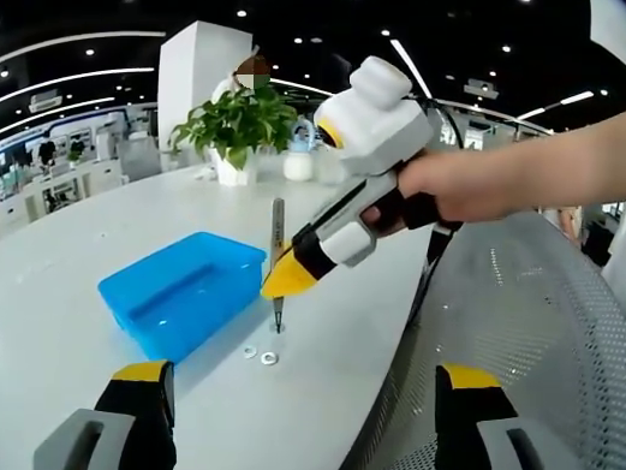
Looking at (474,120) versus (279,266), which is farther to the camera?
(474,120)

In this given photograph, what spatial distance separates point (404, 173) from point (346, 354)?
0.17m

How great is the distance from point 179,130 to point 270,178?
36.5cm

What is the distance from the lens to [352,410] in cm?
16.4

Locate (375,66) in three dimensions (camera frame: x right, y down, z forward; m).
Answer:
(0.042, -0.113, 0.140)

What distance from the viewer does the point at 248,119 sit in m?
0.65

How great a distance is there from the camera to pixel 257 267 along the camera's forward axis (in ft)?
0.90

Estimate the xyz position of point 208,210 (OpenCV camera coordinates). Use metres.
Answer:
(-0.247, -0.058, 0.564)

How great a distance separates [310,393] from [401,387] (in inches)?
3.61

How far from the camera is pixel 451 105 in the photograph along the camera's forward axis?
12.847 feet

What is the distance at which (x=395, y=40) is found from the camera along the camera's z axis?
2683 mm

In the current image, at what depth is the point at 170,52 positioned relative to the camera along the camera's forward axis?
87.36 inches

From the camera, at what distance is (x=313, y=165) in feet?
2.68

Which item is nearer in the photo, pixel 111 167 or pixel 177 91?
pixel 111 167

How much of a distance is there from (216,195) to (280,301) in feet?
1.82

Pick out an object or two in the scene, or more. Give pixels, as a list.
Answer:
- desk (42, 328)

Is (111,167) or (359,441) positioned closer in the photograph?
(359,441)

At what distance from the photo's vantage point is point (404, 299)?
0.975 feet
